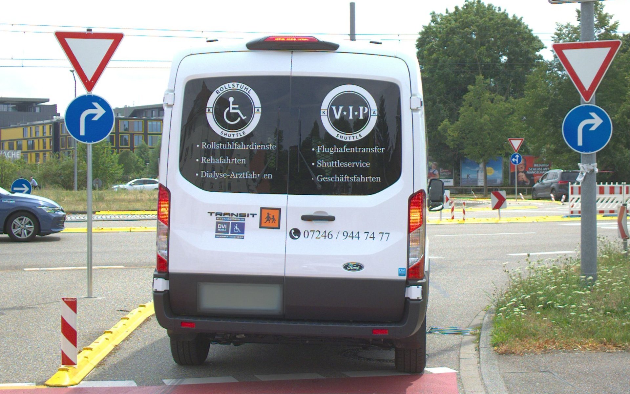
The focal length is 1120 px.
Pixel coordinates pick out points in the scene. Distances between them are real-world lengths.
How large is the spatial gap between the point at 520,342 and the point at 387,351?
1835 mm

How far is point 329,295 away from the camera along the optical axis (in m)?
7.61

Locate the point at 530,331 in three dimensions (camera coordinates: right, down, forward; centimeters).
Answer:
(198, 125, 1024)

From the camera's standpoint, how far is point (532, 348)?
9.78m

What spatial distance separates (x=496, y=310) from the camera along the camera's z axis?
12.9 metres

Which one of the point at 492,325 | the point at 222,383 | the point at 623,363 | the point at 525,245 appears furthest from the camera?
the point at 525,245

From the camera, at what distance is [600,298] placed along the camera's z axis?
13.0 metres

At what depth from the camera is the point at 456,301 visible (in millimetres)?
13814

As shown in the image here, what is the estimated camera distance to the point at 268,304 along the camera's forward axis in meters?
7.81

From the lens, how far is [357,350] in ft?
28.9

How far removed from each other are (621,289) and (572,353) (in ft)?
11.5

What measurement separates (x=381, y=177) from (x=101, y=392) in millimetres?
2485

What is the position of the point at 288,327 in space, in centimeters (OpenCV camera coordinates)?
(-17, 92, 777)

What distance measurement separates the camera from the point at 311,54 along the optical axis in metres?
7.79

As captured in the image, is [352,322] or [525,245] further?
[525,245]

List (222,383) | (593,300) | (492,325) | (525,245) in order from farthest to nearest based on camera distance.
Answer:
(525,245), (593,300), (492,325), (222,383)

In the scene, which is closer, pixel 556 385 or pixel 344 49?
pixel 344 49

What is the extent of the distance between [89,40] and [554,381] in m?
7.41

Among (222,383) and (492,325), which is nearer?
(222,383)

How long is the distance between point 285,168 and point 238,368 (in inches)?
79.6

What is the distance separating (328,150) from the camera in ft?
25.2

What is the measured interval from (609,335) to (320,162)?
13.1 ft

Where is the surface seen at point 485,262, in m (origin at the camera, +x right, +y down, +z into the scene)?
(2.95, 1.19, 19.24)
